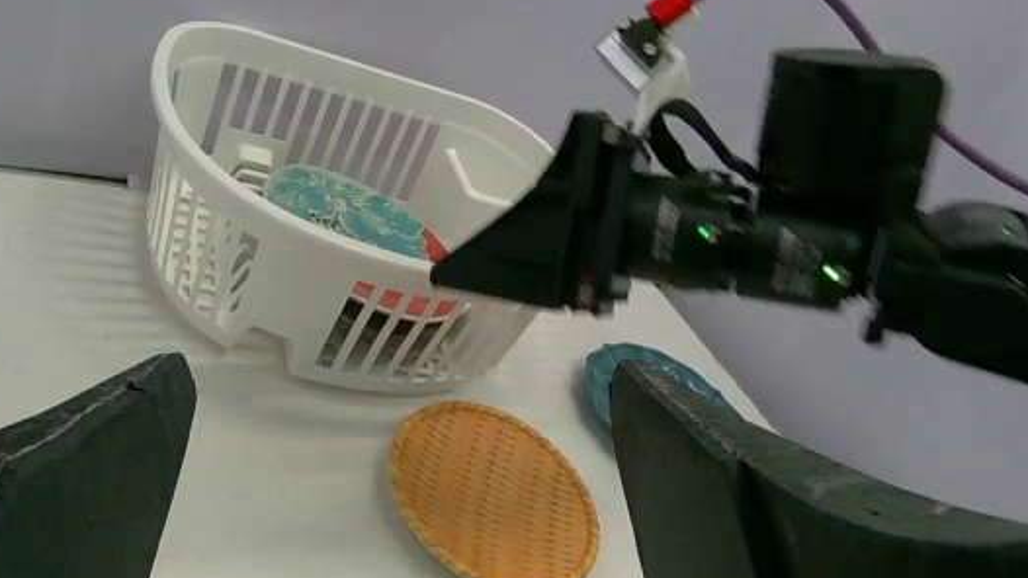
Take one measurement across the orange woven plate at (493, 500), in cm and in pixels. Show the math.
True size ~ 17.4 cm
Edge pixels: (405, 421), (581, 577)
Apparent size = sqrt((581 - 405)**2 + (577 - 421)**2) = 235 px
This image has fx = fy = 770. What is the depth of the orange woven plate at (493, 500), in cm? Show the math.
Distance = focal length * true size / apparent size = 770 * 17.4 / 235 = 57.0 cm
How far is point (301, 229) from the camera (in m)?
0.502
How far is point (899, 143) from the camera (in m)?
0.317
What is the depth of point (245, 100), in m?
0.745
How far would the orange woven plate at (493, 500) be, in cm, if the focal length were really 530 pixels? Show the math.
Distance = focal length * true size / apparent size = 530 * 17.4 / 235 = 39.2 cm
